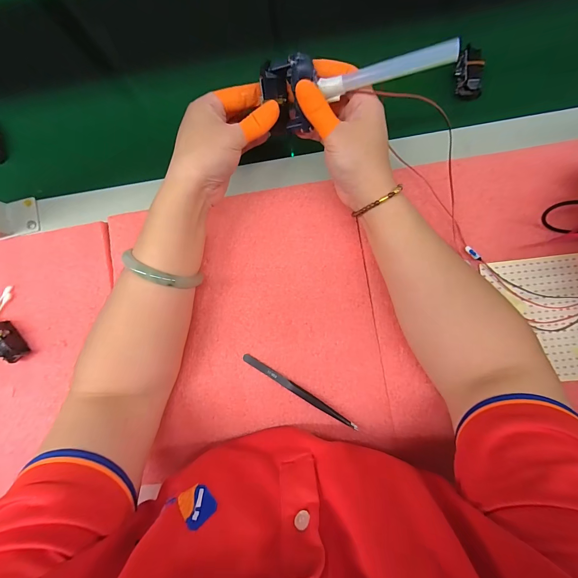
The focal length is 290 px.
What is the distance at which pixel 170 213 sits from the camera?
23.9 centimetres

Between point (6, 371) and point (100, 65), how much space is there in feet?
2.048

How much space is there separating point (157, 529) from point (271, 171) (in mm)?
320

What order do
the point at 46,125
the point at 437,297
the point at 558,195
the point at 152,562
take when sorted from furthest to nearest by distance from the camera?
the point at 46,125, the point at 558,195, the point at 437,297, the point at 152,562

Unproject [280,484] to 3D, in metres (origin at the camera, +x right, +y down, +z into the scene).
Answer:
(-0.007, 0.155, 0.229)

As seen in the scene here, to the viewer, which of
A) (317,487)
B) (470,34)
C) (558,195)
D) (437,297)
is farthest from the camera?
(470,34)

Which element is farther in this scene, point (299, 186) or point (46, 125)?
point (46, 125)

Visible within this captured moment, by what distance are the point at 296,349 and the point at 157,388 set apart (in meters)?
0.136

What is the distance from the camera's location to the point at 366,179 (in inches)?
9.50

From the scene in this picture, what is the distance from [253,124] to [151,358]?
223 mm

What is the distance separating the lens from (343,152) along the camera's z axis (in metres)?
0.238

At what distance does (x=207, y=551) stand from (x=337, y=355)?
18.4cm

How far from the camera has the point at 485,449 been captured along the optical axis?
190mm

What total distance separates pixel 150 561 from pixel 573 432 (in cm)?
26.8

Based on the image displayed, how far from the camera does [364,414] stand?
0.295 meters

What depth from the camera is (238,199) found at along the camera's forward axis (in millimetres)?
311

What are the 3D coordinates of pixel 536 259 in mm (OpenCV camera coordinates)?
(254, -30, 294)

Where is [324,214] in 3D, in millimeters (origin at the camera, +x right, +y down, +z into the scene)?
(38, -80, 308)

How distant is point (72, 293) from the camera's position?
310mm

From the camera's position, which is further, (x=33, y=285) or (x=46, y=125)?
(x=46, y=125)

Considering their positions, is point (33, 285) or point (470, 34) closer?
point (33, 285)

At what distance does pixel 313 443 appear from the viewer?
26.1 cm

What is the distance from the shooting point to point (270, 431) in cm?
29.1
